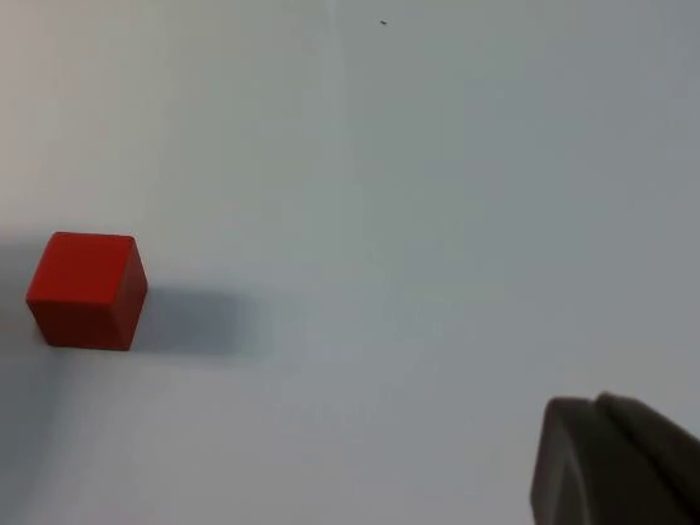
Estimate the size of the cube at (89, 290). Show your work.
True span ~ 7.1 cm
Opposite edges: (30, 287), (146, 294)
Span in pixels = sqrt((146 - 30)**2 + (294 - 287)**2) = 116 px
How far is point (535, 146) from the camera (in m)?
0.564
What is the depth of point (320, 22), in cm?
67.6
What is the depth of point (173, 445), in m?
0.417
